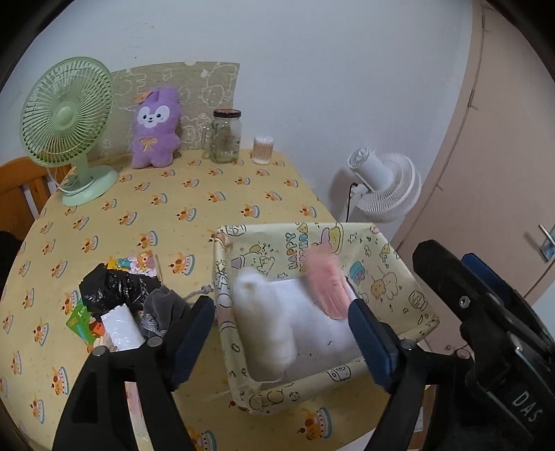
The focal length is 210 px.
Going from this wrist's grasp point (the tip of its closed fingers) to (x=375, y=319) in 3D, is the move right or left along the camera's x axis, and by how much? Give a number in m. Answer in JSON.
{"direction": "right", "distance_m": 0.046}

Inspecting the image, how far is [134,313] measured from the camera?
0.614 ft

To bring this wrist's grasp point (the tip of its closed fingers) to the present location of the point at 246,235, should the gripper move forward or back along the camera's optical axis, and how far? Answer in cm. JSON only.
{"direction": "forward", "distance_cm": 7.5}

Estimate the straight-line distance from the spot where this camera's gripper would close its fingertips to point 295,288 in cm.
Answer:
14.0

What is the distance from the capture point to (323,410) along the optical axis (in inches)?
6.66

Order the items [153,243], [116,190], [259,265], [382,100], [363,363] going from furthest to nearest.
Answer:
[382,100] → [116,190] → [153,243] → [259,265] → [363,363]

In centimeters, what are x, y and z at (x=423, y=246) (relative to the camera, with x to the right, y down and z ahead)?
(6.9, 0.2, 8.6)

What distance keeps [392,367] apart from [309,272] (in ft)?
0.632

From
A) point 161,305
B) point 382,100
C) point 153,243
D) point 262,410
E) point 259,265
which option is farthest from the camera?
point 382,100

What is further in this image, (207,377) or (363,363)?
(207,377)

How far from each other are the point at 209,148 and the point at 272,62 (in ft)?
1.051

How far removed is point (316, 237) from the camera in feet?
0.774

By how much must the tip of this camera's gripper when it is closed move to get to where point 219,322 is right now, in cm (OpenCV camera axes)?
(-4.0, 2.0, 0.4)

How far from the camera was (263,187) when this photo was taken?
461 mm

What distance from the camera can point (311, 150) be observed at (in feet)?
2.339

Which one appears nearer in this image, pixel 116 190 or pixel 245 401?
pixel 245 401

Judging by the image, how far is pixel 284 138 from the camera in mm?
650

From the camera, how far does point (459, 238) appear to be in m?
0.806

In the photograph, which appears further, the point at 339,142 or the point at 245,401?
the point at 339,142

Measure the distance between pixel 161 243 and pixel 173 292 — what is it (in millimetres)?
136

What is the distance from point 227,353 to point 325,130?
0.748 meters

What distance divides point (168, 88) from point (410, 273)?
65.5 cm

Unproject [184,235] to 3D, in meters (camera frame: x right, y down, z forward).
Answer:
(-0.152, -0.011, 0.315)

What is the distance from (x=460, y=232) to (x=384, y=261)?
0.980 m

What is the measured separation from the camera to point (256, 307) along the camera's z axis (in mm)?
171

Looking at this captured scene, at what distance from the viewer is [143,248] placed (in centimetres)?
27.9

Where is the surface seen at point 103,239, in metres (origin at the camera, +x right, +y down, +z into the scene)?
(-0.295, -0.004, 0.269)
